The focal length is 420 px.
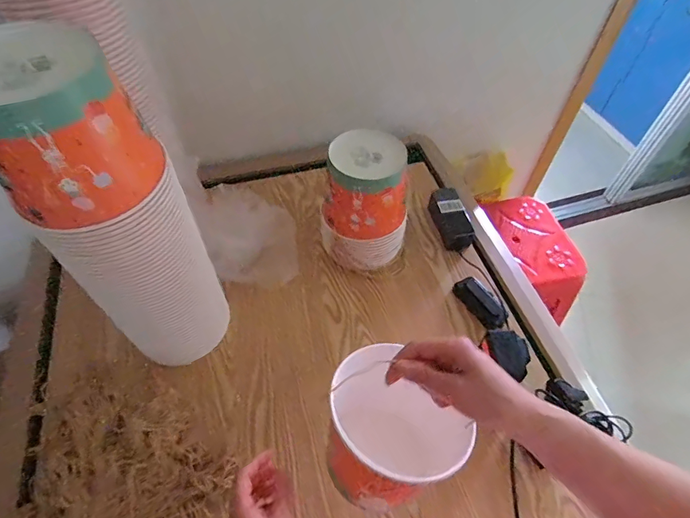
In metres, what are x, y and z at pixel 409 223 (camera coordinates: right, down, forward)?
(0.138, -0.075, 0.904)

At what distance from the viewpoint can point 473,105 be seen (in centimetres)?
129.9

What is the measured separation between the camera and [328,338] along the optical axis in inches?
29.03

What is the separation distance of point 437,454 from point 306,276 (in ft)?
1.277

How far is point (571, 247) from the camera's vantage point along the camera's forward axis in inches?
42.11

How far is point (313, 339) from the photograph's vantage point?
29.06 inches

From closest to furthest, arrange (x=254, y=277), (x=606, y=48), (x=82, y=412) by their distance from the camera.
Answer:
(x=82, y=412), (x=254, y=277), (x=606, y=48)

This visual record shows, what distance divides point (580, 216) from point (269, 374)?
190.9 cm

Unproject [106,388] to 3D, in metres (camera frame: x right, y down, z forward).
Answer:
(-0.373, 0.203, 0.661)

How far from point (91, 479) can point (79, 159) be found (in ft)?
1.422

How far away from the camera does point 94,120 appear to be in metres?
0.371

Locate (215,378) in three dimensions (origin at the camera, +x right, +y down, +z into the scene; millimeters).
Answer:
(-212, 196, 694)

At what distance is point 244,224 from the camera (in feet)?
2.664

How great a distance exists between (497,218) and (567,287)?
0.804 ft

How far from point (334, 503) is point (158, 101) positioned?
0.653 metres

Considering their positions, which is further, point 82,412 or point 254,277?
point 254,277

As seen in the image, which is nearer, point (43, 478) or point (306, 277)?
point (43, 478)

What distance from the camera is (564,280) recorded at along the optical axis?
41.78 inches

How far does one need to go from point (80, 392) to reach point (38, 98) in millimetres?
508

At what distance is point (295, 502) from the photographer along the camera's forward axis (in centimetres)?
58.8

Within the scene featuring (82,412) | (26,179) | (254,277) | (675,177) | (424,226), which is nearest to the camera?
(26,179)

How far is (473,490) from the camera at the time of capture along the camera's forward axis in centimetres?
61.4

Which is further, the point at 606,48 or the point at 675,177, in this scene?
the point at 675,177
